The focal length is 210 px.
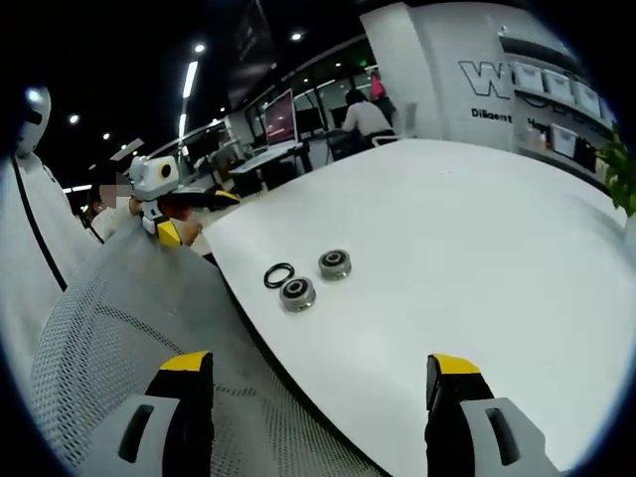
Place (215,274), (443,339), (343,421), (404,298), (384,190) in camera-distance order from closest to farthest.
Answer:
(343,421)
(443,339)
(404,298)
(215,274)
(384,190)

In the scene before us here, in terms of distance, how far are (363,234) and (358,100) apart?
223.5 cm

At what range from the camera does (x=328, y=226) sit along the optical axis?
0.380 metres

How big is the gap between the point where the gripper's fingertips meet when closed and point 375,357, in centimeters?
7.0

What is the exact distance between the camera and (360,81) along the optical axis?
275.0 centimetres

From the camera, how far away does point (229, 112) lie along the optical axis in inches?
161.90

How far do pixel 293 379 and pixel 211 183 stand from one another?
4.092 m

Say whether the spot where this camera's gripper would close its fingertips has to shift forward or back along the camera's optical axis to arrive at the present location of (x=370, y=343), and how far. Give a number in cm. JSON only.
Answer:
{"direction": "forward", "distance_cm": 5.6}

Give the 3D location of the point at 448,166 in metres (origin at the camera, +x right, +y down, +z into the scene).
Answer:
(0.397, -0.266, 0.526)

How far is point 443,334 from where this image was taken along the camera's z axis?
0.163m

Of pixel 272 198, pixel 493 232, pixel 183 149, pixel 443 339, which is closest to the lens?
pixel 443 339

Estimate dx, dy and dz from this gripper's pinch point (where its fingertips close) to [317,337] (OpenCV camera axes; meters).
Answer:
(-0.007, 0.025, 0.076)

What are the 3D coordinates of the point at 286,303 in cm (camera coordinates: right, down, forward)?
(-3.9, 5.9, 23.3)

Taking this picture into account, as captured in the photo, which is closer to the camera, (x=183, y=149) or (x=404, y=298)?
(x=404, y=298)

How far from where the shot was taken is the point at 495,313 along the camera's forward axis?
155 mm

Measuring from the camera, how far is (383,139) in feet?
5.917

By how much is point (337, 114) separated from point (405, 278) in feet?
11.968

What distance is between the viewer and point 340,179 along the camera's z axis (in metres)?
0.600

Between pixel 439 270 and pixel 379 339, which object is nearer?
pixel 379 339

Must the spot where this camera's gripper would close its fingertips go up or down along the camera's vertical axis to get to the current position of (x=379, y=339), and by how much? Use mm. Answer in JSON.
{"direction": "down", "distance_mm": 21}

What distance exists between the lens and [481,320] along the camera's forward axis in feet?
0.515

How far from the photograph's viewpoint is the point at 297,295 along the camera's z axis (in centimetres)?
22.9

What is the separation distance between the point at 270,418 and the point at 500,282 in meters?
0.282

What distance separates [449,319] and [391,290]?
75 millimetres

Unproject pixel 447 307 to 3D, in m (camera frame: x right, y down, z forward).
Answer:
(0.131, 0.057, 0.184)

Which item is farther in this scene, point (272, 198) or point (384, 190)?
point (272, 198)

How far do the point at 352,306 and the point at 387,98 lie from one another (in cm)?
266.6
